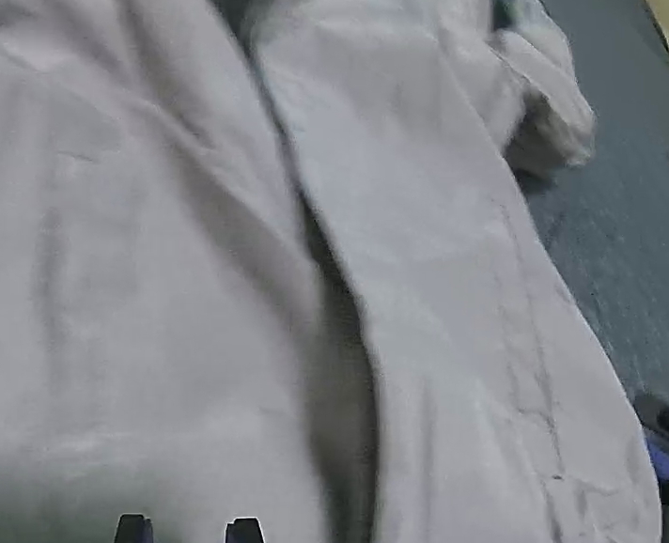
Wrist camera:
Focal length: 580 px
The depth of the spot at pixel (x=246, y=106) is 9.6 in.
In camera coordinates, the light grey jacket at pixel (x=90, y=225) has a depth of 8.2 in.
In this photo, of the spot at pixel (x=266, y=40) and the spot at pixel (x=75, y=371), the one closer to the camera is the spot at pixel (x=75, y=371).
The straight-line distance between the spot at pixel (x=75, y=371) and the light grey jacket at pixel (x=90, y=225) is 2.3 in.
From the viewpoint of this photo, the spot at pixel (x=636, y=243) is 21.7 in away.
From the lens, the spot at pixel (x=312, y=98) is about 11.2 in away.
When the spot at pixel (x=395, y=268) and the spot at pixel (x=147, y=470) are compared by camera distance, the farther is the spot at pixel (x=395, y=268).
